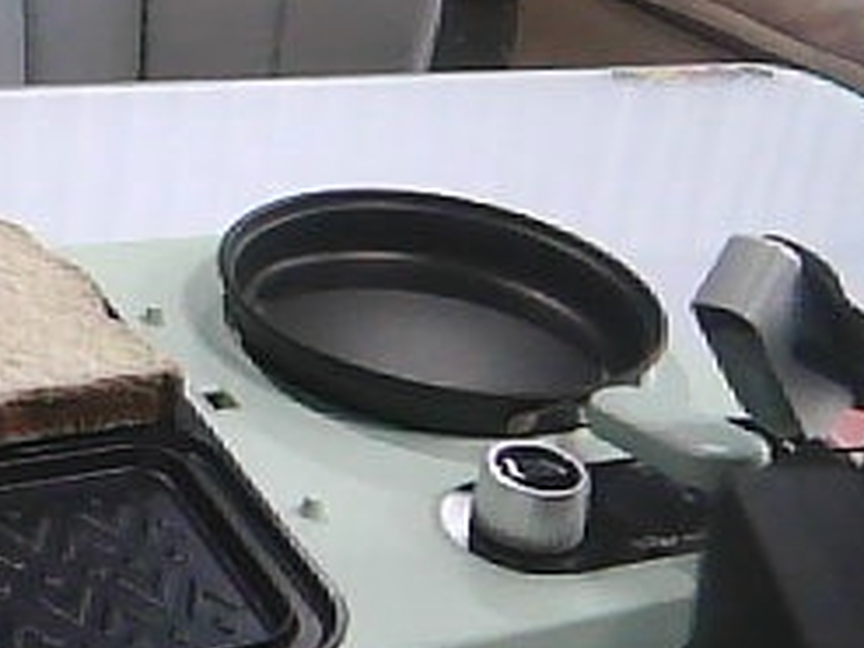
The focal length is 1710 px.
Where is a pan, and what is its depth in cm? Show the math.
Location: (428, 309)
Endpoints: (218, 269), (657, 357)
Span in the image = sqrt((657 - 218)^2 + (357 - 269)^2) = 448 px
True span ≈ 15.8 cm
Distance from the camera = focal length * true span / span in the image = 1710 * 15.8 / 448 = 60.3 cm
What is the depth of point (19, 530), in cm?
49.0
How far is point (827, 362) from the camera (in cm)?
44.1
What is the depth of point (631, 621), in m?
0.49
